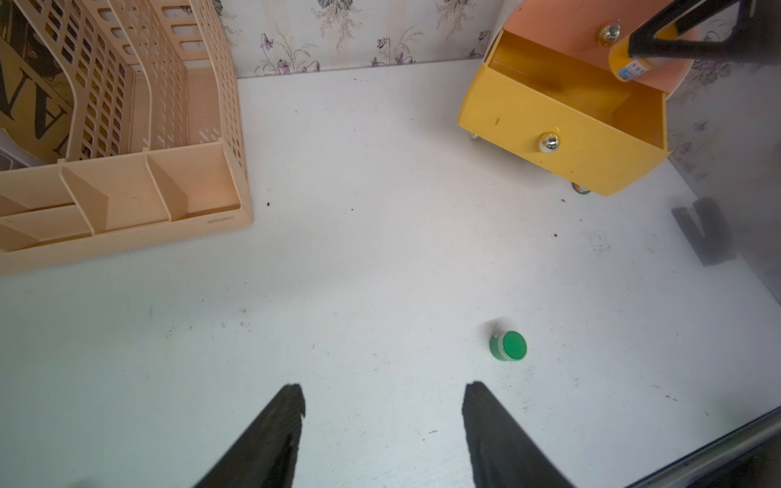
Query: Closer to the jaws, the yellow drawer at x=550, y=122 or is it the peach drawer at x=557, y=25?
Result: The yellow drawer
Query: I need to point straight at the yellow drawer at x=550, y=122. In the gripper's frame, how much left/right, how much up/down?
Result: 191 mm to the right; 59 mm up
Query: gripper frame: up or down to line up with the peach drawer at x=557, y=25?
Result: Up
